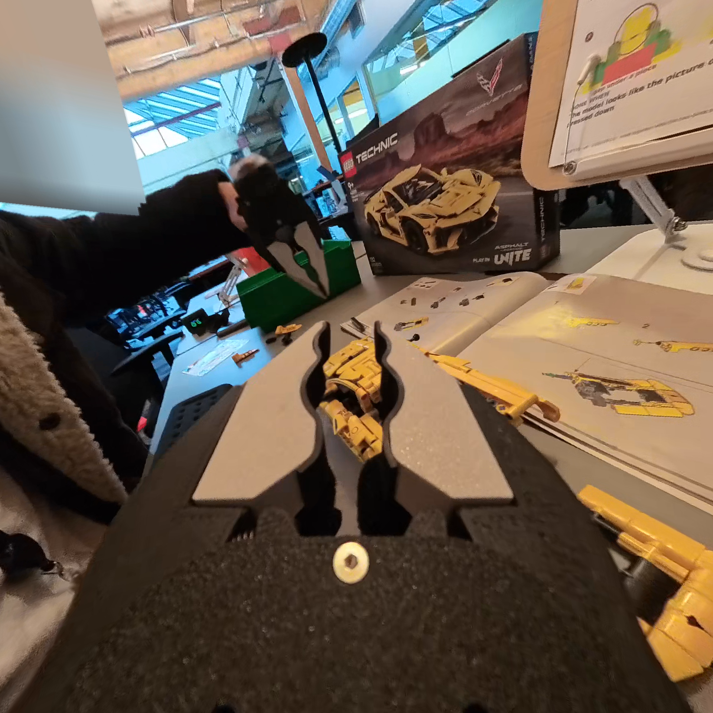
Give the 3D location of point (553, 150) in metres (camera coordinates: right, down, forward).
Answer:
(0.209, -0.219, 0.318)

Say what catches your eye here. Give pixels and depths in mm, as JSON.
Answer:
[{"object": "stand", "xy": [540, 116], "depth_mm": 327}, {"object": "open booklet", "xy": [578, 347], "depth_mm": 271}, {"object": "partly built yellow lego car", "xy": [347, 370], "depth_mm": 275}, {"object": "green bin", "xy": [270, 305], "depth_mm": 659}]

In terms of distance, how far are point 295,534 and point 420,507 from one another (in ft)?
0.096

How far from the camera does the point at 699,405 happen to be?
0.195 m

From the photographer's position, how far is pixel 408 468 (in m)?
0.069

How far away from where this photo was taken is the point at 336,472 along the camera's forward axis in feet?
0.883

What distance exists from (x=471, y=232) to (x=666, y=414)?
369mm

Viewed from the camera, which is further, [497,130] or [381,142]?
[381,142]

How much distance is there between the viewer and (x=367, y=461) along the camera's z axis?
0.800ft

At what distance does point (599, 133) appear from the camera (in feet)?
0.912

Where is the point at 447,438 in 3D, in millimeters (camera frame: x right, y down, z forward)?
(23, 21, 76)

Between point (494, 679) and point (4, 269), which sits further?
point (4, 269)

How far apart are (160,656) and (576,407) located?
267mm

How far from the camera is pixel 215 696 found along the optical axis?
0.037m

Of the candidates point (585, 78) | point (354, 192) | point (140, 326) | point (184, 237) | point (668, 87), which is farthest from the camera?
point (140, 326)

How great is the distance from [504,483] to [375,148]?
2.036ft

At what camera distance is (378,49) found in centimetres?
461.8

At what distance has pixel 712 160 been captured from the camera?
0.226 m
